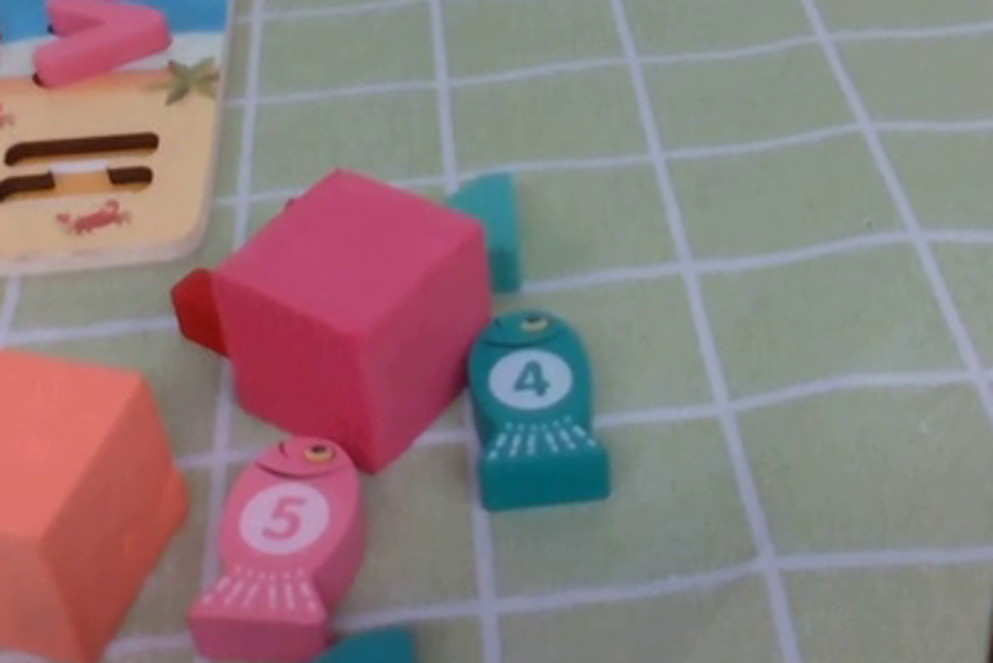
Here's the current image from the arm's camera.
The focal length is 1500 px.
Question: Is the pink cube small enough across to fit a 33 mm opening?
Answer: No

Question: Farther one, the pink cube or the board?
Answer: board

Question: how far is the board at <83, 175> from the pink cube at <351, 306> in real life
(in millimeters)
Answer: 124

